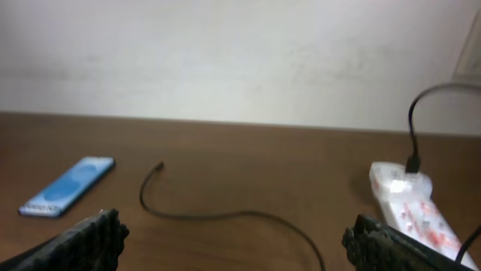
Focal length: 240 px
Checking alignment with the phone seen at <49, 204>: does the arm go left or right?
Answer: left
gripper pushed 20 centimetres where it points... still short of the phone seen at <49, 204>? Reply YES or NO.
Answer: YES
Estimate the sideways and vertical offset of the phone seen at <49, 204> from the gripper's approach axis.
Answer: 31.2 centimetres left, 19.7 centimetres down
